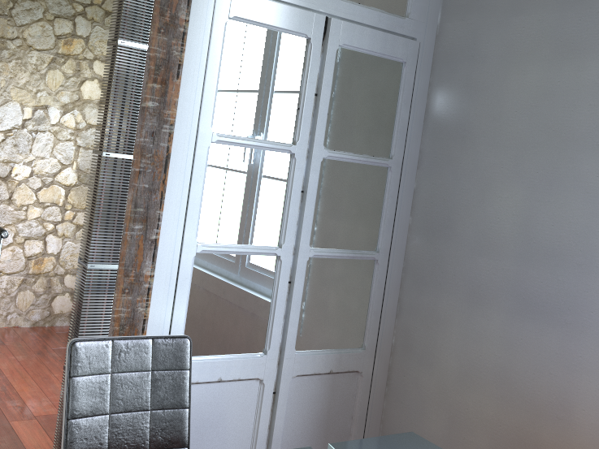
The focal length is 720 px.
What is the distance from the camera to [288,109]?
116 inches

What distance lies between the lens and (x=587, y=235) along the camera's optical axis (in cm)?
271

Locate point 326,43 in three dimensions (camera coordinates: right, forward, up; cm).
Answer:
(11, 300, 76)

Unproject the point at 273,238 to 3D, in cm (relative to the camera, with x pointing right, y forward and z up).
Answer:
(-11, 300, -6)

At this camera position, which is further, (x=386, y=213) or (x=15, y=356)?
(x=15, y=356)

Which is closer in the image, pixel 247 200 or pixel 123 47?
pixel 123 47

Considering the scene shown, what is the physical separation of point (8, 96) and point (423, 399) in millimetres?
3585

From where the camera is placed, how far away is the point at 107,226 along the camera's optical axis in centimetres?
253

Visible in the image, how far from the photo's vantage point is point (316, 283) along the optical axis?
3175 millimetres

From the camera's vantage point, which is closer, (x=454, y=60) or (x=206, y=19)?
(x=206, y=19)

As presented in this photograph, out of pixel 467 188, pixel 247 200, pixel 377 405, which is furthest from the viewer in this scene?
pixel 377 405

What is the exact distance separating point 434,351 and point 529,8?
1529 mm

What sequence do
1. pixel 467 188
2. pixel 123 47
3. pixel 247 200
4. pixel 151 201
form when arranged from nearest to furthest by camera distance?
1. pixel 123 47
2. pixel 151 201
3. pixel 247 200
4. pixel 467 188

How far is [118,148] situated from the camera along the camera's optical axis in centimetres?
250

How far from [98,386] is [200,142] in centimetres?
96

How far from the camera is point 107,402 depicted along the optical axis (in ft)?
7.48

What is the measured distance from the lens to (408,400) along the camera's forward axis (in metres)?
3.39

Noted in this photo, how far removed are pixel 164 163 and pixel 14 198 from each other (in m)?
3.03

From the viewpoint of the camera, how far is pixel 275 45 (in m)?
2.85

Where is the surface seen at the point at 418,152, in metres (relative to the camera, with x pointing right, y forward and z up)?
(0.56, 3.39, 0.34)

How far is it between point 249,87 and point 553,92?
120 centimetres

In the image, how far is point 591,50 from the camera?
2.72 m

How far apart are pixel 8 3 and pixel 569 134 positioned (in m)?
3.97
